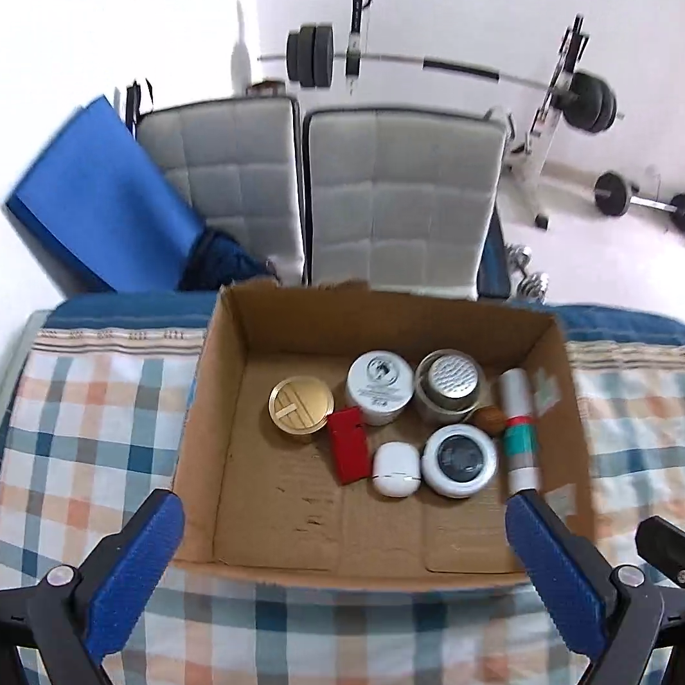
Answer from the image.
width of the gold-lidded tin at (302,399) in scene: 66 millimeters.
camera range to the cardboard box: 364 millimeters.
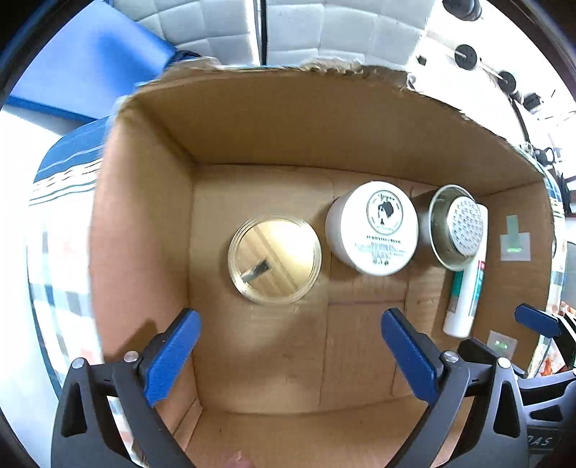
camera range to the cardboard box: 187 millimeters.
